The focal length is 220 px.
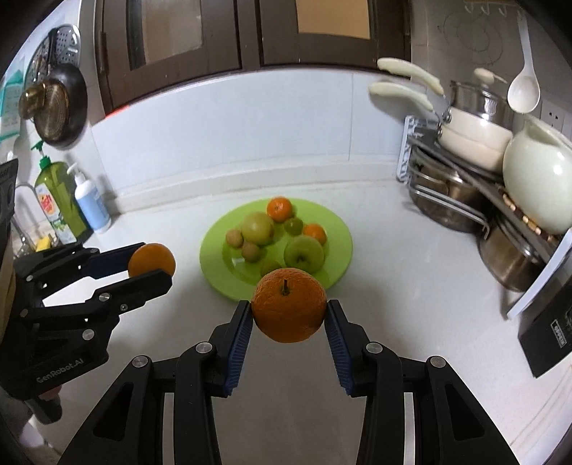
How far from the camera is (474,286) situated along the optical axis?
9.59 inches

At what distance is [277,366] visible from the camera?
200 millimetres

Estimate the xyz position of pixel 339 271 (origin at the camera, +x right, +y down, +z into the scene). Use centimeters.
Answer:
(6.7, 4.9, 26.9)

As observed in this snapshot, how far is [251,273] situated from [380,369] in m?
0.248

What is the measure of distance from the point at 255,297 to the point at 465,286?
12.62 inches

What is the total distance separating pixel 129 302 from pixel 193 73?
489 millimetres

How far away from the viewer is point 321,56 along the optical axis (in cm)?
37.2

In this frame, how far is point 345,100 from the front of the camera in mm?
386

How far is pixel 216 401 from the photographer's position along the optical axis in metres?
0.169

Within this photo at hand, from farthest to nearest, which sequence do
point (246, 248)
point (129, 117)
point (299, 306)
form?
point (129, 117), point (246, 248), point (299, 306)

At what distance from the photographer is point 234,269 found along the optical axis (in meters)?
0.301

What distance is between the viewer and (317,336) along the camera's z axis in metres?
0.225

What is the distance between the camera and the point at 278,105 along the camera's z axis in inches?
15.29

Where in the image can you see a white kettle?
[538,185]

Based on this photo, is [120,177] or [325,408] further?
[120,177]

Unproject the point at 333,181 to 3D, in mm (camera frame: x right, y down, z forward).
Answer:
(107, -116, 488)

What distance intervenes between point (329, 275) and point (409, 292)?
115 millimetres

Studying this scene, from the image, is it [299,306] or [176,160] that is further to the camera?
[176,160]
